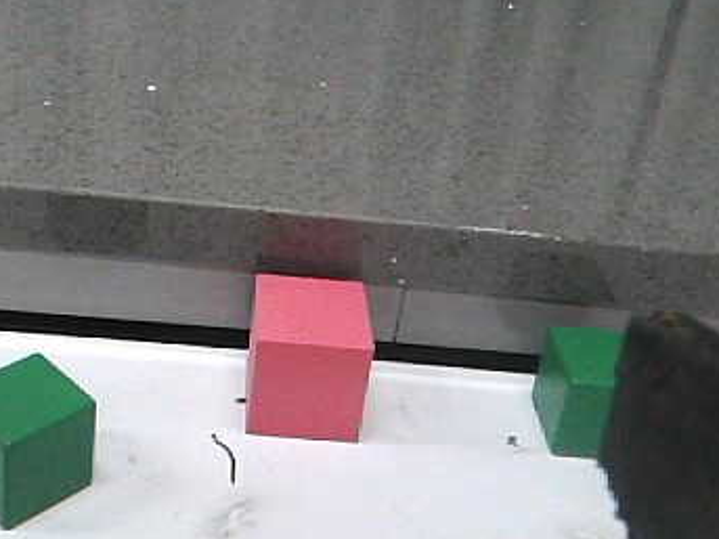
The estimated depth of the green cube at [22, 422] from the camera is 46 cm.
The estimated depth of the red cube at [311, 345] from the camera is 51 cm.
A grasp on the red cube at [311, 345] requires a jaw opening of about 6 cm.
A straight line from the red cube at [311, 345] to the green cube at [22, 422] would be 14 cm long.
